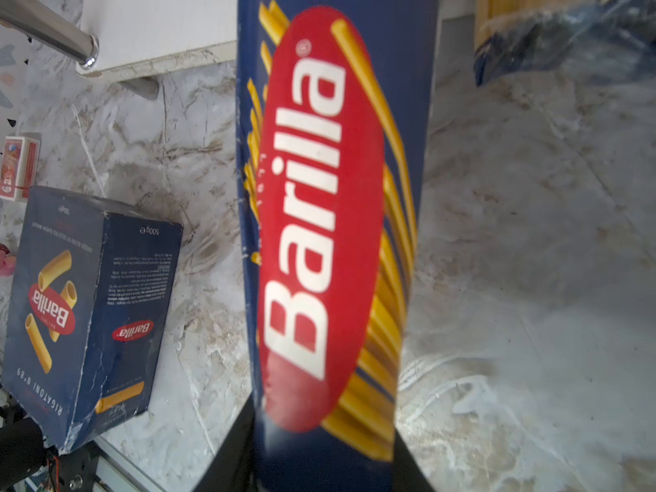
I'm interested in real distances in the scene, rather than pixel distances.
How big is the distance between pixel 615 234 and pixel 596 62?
103 millimetres

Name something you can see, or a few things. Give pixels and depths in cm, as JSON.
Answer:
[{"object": "narrow Barilla box", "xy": [325, 204], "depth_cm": 5.5}]

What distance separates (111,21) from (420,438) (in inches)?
16.14

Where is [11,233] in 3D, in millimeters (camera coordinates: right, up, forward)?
(-501, 18, 405)

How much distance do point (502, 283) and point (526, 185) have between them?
60 mm

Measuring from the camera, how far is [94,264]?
216mm

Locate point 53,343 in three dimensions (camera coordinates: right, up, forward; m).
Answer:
(-0.254, -0.084, 0.239)

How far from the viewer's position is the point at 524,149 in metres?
0.18

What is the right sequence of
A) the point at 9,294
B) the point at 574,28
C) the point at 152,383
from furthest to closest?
1. the point at 9,294
2. the point at 152,383
3. the point at 574,28

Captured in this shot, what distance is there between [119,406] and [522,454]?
12.79 inches

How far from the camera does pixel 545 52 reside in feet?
0.38

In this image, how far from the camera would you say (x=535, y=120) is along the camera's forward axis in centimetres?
18.4

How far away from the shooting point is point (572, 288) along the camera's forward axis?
17.3 cm

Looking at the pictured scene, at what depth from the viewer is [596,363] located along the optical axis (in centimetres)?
16.7

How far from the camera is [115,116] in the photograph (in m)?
0.33

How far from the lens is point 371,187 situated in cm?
5.6

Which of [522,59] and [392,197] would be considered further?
[522,59]

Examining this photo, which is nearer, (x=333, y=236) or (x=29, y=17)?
(x=333, y=236)
